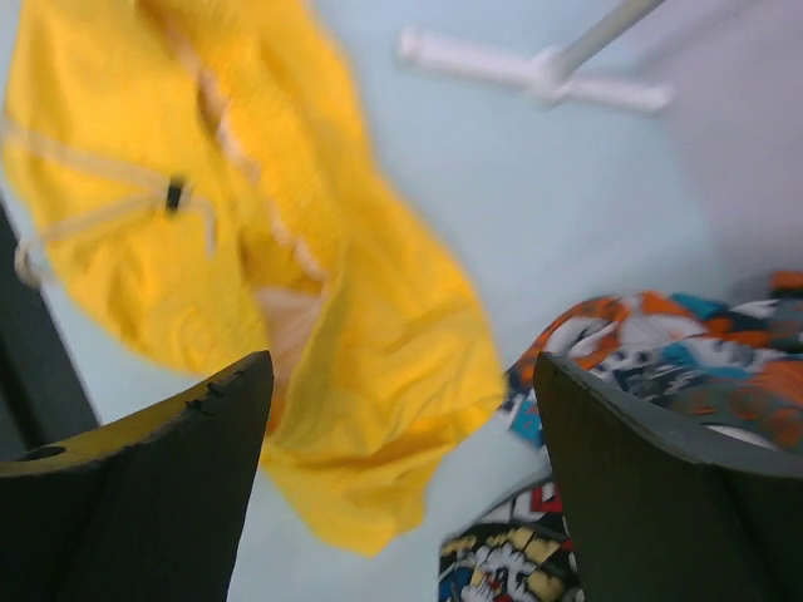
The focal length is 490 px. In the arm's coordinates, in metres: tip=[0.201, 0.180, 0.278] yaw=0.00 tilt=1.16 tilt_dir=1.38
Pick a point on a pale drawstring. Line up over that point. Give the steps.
Pale drawstring: at (168, 195)
Spot straight below the gripper: (301, 389)
Gap right in the picture ≈ -0.086 m
Gap up in the picture ≈ 0.133 m
Picture right, in the arm's axes = (cos(yaw), sin(yaw)) = (cos(0.00), sin(0.00)) = (1.000, 0.000)
Picture up, in the arm's axes = (-sin(yaw), cos(yaw)) = (0.000, 1.000)
Move = gap right × picture right + gap up × picture up = -0.086 × (1.000, 0.000) + 0.133 × (0.000, 1.000) = (-0.086, 0.133) m
New position = tip + move = (0.201, 0.180) + (-0.086, 0.133) = (0.115, 0.313) m
Distance to move = √((-0.086)² + 0.133²) = 0.158 m
Already lined up (within 0.02 m)? 0.158 ≥ 0.02, so no
